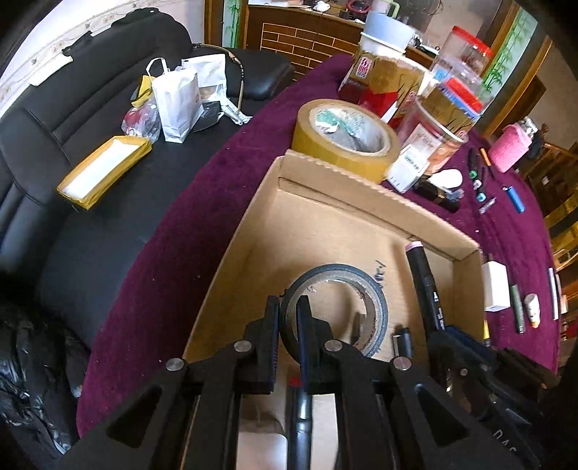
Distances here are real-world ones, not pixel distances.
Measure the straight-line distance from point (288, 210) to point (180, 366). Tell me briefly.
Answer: Going straight from point (288, 210) to point (180, 366) covers 13.6 cm.
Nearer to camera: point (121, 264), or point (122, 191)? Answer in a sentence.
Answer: When point (121, 264) and point (122, 191) are compared by distance to the camera, the closer is point (121, 264).
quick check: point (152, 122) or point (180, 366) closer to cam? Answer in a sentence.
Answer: From the camera's viewpoint, the closer of point (152, 122) and point (180, 366) is point (180, 366).
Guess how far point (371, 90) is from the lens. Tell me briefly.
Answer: The depth at point (371, 90) is 22.3 cm.
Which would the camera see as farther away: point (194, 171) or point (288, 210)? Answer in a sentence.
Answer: In this photo, of point (194, 171) and point (288, 210), the more distant one is point (194, 171).
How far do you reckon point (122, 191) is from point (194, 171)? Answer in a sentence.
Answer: The segment joining point (122, 191) and point (194, 171) has a length of 23.7 cm.
